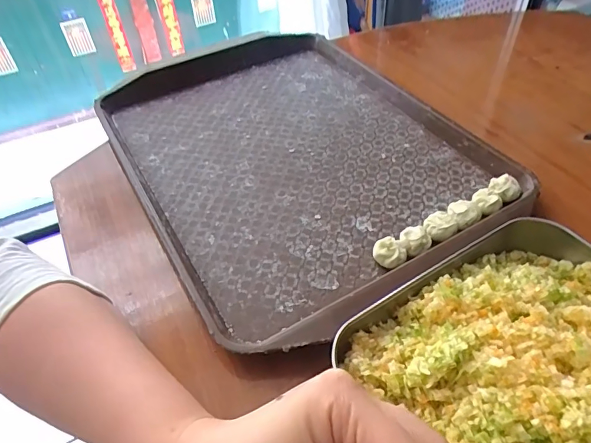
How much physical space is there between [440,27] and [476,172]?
347 mm

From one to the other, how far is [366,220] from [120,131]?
28.9cm

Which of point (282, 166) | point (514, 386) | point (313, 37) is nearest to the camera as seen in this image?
point (514, 386)

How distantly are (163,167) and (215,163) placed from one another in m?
0.052

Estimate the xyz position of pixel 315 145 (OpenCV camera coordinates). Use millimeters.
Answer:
(21, -78, 453)

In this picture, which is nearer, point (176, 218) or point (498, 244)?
point (498, 244)

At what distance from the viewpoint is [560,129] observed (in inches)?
18.09

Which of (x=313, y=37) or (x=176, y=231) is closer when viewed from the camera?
(x=176, y=231)

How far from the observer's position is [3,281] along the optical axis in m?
0.273

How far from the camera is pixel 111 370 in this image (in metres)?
0.232

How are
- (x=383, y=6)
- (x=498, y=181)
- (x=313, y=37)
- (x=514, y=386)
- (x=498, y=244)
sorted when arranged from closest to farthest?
(x=514, y=386) → (x=498, y=244) → (x=498, y=181) → (x=313, y=37) → (x=383, y=6)

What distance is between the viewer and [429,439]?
184 millimetres

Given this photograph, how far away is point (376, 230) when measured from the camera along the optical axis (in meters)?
0.372

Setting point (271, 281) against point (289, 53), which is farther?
point (289, 53)

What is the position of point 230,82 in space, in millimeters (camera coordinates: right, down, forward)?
(-82, -175, 557)

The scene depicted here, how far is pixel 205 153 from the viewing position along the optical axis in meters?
0.453

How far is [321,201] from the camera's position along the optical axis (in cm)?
39.6

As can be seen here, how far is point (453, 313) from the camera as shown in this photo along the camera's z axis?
26.1 cm

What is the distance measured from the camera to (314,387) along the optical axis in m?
0.184

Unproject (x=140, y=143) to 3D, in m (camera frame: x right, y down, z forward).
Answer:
(-0.166, -0.084, 0.474)

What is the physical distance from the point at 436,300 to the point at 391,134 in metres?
0.241

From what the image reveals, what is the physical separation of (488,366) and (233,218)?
0.773 ft

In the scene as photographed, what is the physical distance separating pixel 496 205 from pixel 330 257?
5.74 inches
